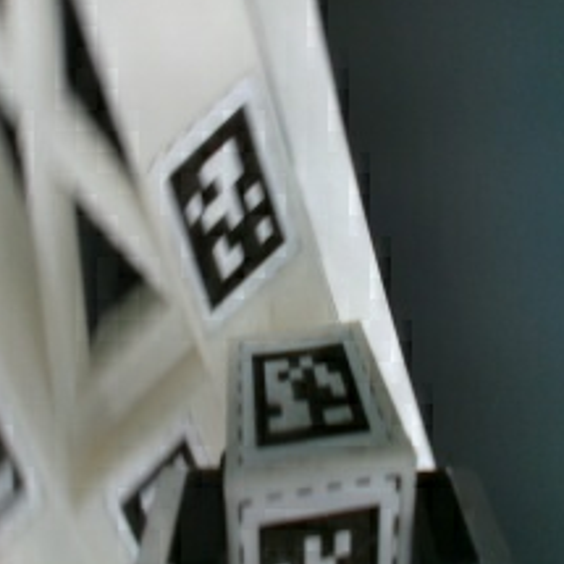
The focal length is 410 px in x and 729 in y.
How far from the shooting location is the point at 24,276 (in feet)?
0.367

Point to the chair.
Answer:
[229, 208]

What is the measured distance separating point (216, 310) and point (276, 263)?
0.017 meters

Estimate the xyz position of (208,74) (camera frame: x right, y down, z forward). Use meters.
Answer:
(-0.017, -0.028, 0.098)

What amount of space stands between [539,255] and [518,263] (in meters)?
0.010

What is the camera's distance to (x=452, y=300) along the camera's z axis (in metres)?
0.206

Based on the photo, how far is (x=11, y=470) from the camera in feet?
0.356

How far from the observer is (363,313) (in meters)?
0.175

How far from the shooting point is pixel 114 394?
0.117 metres

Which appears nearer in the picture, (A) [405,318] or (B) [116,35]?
(B) [116,35]

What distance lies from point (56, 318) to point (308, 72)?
9.6cm

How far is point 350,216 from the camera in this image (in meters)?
0.167

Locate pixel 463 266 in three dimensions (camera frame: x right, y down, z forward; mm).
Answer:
(89, -4, 203)

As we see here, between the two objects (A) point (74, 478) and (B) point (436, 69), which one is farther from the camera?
(B) point (436, 69)

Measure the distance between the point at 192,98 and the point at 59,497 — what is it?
0.069 meters

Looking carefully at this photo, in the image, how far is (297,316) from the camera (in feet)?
0.360

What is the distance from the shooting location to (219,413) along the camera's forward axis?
11.1cm
